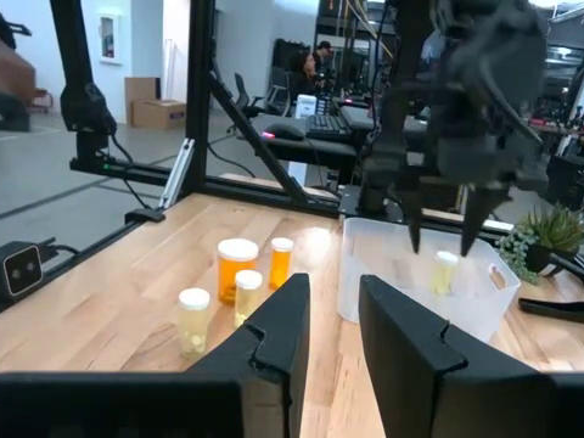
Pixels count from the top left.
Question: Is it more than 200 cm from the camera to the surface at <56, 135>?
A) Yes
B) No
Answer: A) Yes

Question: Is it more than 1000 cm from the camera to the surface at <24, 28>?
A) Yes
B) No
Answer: B) No

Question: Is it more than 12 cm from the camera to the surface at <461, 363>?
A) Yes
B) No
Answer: B) No

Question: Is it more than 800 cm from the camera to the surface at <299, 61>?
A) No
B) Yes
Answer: A) No

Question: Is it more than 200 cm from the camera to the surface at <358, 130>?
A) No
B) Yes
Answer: A) No

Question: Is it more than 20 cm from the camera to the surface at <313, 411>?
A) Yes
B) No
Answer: A) Yes

